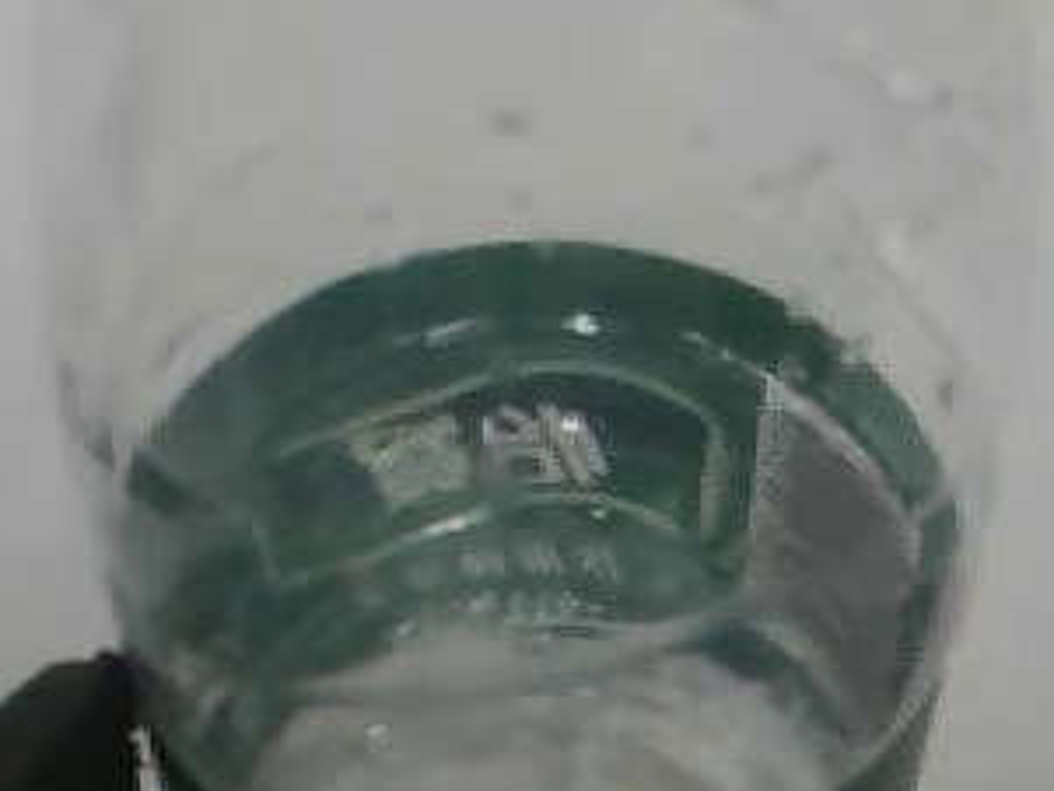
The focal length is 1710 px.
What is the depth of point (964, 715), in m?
0.20
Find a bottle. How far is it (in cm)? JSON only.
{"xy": [534, 134], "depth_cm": 28.5}
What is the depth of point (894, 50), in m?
0.30
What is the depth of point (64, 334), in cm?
24.7
